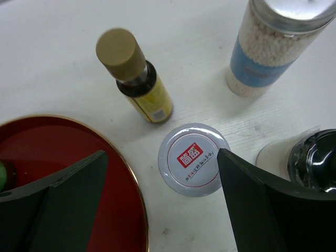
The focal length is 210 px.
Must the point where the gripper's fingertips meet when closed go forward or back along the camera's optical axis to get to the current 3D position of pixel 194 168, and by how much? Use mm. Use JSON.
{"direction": "forward", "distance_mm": 20}

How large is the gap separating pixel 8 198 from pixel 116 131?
21.8 centimetres

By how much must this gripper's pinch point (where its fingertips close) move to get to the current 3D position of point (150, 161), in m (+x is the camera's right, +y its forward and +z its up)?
(-0.019, 0.121, -0.025)

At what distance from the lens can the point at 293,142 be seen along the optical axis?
0.572 ft

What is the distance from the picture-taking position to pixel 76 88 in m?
0.304

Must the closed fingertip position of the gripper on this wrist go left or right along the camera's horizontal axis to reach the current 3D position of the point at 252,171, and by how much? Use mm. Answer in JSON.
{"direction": "right", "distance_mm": 45}

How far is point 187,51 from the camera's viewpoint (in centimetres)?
29.3

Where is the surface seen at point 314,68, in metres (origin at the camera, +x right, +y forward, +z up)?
(0.190, 0.266, 0.077)

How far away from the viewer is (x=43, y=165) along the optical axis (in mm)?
285

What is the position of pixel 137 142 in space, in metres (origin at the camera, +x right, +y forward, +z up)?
(-0.042, 0.277, -0.020)

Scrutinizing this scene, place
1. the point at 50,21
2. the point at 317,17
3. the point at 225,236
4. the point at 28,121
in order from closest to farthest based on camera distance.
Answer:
the point at 317,17 → the point at 225,236 → the point at 28,121 → the point at 50,21

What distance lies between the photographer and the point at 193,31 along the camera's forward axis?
0.297 metres

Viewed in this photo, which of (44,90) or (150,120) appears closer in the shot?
(150,120)

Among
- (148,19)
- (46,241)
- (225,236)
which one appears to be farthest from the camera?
(148,19)

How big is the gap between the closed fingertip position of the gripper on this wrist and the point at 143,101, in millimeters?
64

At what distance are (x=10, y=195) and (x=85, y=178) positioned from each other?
0.039 metres

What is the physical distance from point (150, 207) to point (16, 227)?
8.31 inches

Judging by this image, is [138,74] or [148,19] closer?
[138,74]

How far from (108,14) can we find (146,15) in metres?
0.062

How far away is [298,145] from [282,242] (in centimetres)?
11.4

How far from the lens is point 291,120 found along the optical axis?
0.258 m

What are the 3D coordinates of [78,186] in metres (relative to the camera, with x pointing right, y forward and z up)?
(-0.045, 0.102, -0.029)

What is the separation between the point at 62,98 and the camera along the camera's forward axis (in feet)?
0.996

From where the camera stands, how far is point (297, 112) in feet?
0.849

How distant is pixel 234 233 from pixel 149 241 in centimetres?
17.1

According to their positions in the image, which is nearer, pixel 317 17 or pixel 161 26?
pixel 317 17

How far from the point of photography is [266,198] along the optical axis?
0.074 metres
